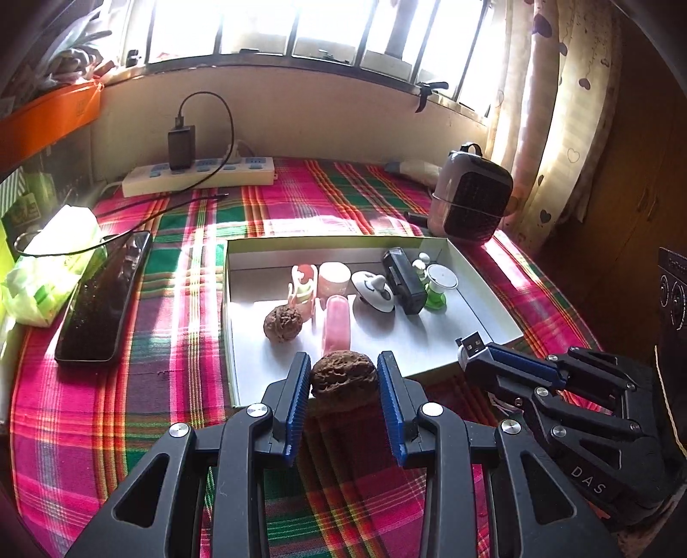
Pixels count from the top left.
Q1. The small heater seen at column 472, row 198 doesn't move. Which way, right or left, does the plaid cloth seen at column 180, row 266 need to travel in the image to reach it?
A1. right

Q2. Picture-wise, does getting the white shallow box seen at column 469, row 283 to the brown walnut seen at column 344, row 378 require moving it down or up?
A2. down

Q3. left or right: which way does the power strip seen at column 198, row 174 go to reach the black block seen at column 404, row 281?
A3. right

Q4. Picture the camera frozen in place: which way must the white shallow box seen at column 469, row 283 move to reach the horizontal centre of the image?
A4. left

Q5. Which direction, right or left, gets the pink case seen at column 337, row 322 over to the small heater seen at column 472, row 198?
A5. right

